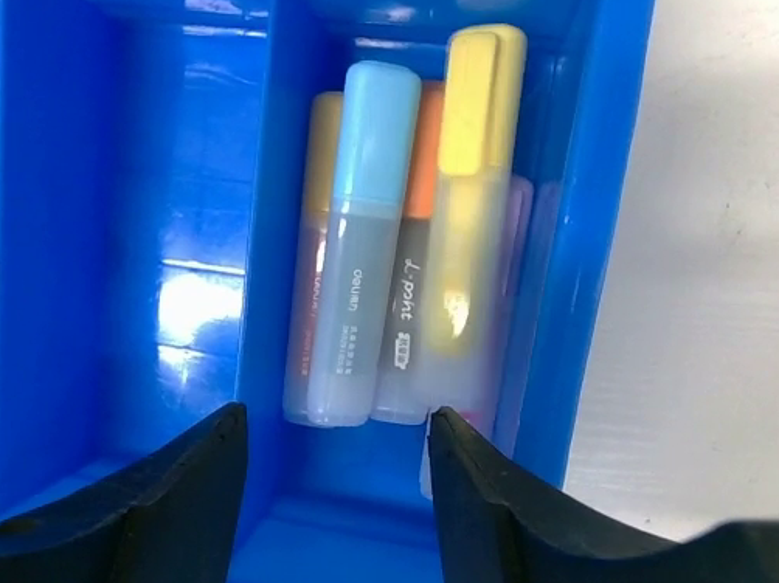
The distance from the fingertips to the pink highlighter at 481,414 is 7.8 cm.
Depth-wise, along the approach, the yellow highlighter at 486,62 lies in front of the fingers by 9.1 cm.
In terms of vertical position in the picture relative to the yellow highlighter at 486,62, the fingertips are further down.
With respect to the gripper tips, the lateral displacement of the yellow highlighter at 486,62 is 4.1 cm right.
